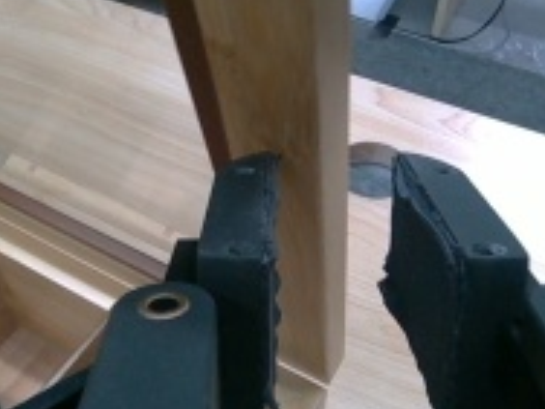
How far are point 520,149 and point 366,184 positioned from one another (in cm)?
10.9

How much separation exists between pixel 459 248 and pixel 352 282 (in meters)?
0.255

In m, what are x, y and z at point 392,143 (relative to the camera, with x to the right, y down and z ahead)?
(0.078, -0.039, 0.403)

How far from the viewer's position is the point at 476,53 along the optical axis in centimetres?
161.8

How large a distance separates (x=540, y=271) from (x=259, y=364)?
295 mm

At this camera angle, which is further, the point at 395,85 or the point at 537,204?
the point at 395,85

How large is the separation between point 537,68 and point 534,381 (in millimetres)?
1688

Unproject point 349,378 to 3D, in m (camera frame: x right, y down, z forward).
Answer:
(0.035, 0.080, 0.294)

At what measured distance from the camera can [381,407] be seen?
0.285 meters

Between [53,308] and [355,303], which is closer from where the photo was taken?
[53,308]

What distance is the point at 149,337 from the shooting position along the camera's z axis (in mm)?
65

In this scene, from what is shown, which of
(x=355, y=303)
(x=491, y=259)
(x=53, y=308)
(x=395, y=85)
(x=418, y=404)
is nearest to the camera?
(x=491, y=259)

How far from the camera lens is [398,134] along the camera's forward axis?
409mm

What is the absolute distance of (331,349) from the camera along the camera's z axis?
0.199 meters

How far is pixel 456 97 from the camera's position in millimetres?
1492

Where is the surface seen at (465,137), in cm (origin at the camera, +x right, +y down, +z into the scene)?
(12.6, -4.4, 40.9)

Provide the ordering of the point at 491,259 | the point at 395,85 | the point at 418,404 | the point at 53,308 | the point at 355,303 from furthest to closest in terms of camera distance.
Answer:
the point at 395,85 → the point at 355,303 → the point at 418,404 → the point at 53,308 → the point at 491,259

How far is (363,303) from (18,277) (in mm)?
163

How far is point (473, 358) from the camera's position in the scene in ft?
0.260

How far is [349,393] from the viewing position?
0.289 meters

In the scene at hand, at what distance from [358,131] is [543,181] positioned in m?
0.118

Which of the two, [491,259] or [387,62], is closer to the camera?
[491,259]

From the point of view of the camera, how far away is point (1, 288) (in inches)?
10.76
